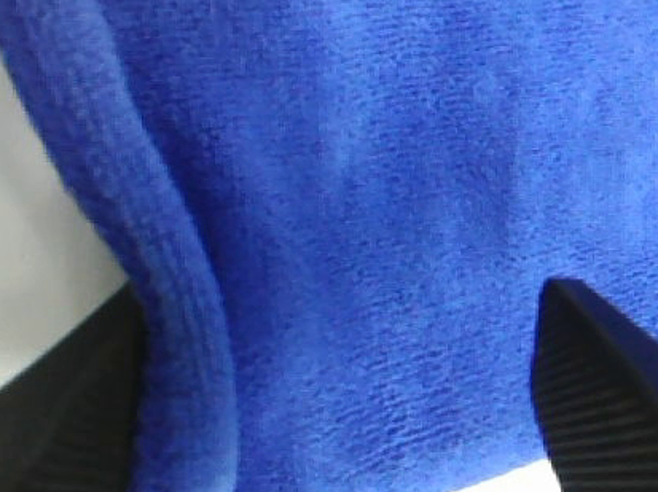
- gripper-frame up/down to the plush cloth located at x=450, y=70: up by 1.3 inches
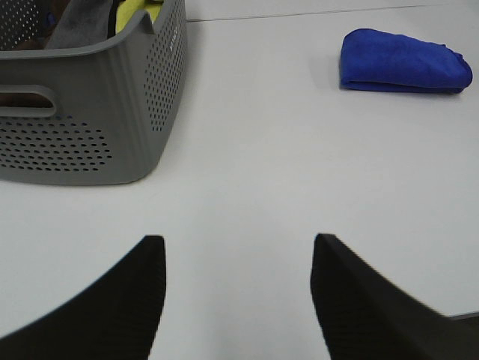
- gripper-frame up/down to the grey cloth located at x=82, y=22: up by 2.8 inches
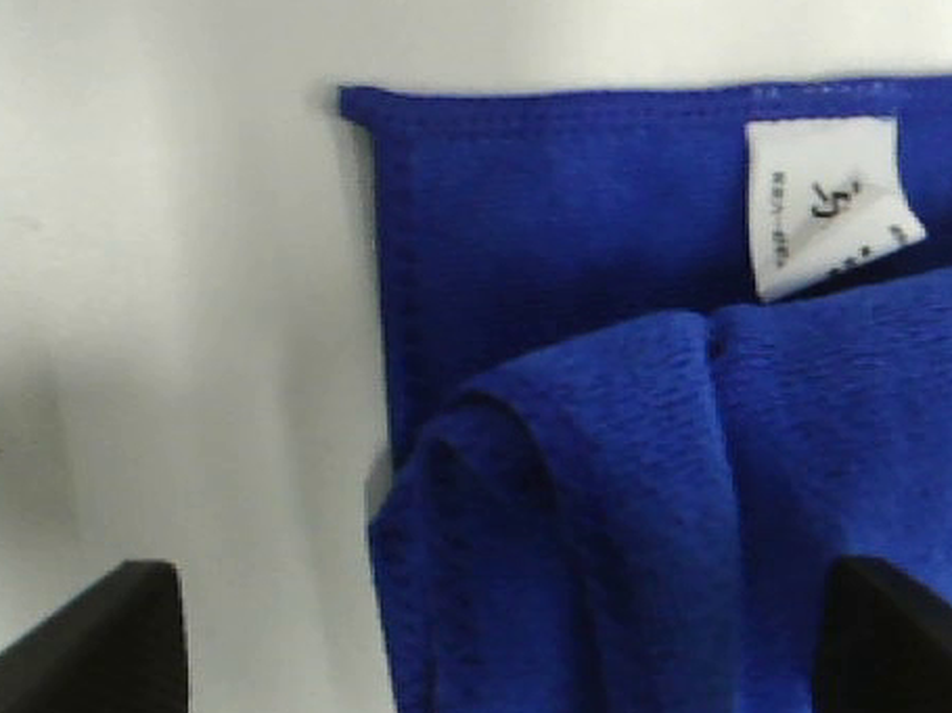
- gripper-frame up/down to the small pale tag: up by 1.5 inches
